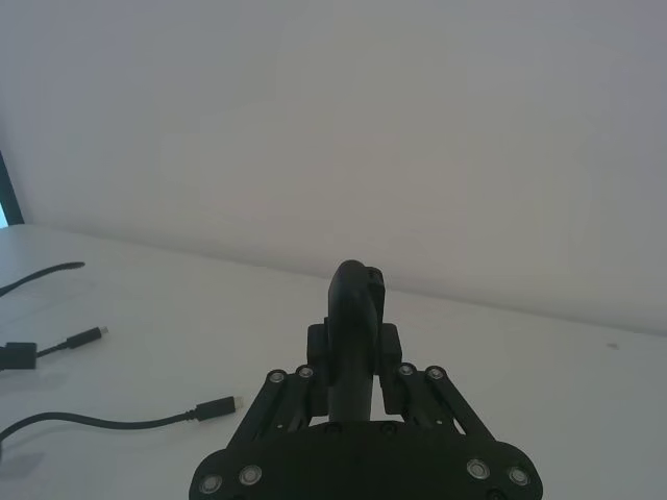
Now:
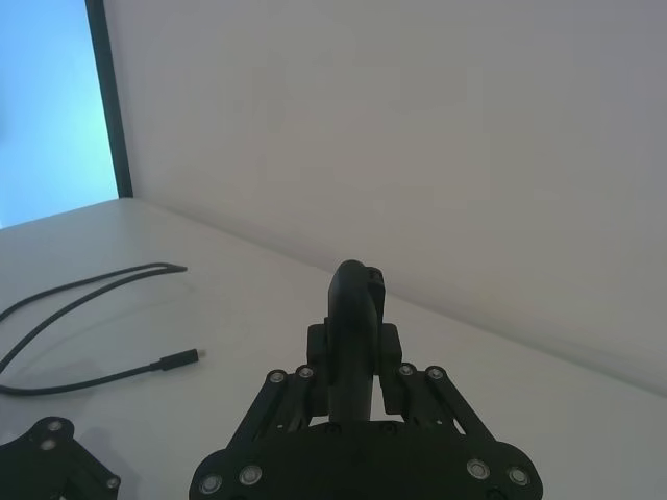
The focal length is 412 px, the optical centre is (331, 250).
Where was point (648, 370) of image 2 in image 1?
[445, 289]
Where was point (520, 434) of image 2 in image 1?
hidden
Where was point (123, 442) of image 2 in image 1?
[41, 400]
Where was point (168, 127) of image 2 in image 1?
[51, 152]
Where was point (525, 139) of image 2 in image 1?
[337, 134]
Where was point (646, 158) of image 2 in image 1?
[412, 141]
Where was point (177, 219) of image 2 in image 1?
[72, 235]
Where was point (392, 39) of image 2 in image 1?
[231, 66]
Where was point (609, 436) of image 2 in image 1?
[404, 331]
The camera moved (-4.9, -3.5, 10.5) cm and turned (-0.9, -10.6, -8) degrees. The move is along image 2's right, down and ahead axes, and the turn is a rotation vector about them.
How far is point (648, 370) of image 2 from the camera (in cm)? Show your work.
In image 1: (445, 289)
Lens distortion: small
Corrected for the turn = (445, 289) rotated by (0.9, 10.6, 8) degrees = (525, 307)
Shift in x = 525 - 648 = -123 px
Pixels from centre = 525 - 331 = 194 px
Depth = (focal length * move right - pixels from centre * move ahead) / shift = (412 * (-4.9) - 194 * 10.5) / (-123) = (-2018.8 - 2037) / (-123) = -4055.8 / (-123) = 33.0 cm
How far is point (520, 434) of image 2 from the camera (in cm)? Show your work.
In image 1: hidden, so can't triangulate
Depth ≈ 25.8 cm
